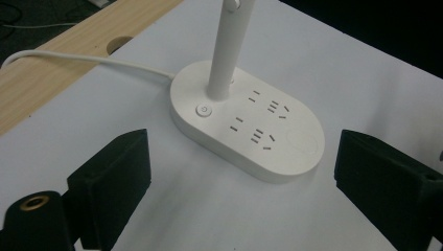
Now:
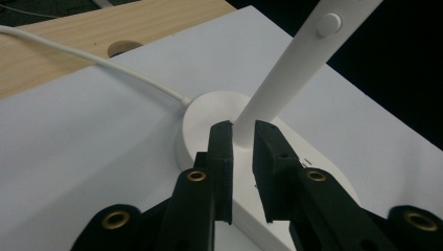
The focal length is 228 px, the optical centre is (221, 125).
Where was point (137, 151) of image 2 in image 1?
[144, 120]
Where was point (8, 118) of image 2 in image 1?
[54, 115]
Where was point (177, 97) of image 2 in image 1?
[164, 75]
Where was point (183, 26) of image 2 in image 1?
[164, 11]
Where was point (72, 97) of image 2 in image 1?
[90, 92]
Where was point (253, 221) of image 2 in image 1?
[229, 150]
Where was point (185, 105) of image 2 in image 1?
[171, 79]
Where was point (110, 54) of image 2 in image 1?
[109, 52]
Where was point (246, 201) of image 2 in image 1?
[223, 138]
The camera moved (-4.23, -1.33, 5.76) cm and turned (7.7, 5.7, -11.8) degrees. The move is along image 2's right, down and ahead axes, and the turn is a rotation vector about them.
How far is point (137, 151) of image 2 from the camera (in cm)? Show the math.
Same point in image 1: (144, 120)
Lens distortion: small
With the camera's turn undone = (144, 120) rotated by (-7.7, -5.7, 11.8) degrees = (117, 132)
Disparity in x = 117 - 137 = -20 px
Pixels from centre = 117 - 221 = -104 px
Depth = (focal length * move right - pixels from centre * move ahead) / disparity = (228 * (-4.23) - (-104) * 5.76) / (-20) = (-964.44 - (-599.04)) / (-20) = -365.4 / (-20) = 18.3 cm
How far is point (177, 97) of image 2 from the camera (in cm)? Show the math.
Same point in image 1: (164, 75)
Lens distortion: small
With the camera's turn undone = (164, 75) rotated by (-7.7, -5.7, 11.8) degrees = (150, 92)
Disparity in x = 150 - 177 = -27 px
Pixels from centre = 150 - 221 = -71 px
Depth = (focal length * move right - pixels from centre * move ahead) / disparity = (228 * (-4.23) - (-71) * 5.76) / (-27) = (-964.44 - (-408.96)) / (-27) = -555.48 / (-27) = 20.6 cm
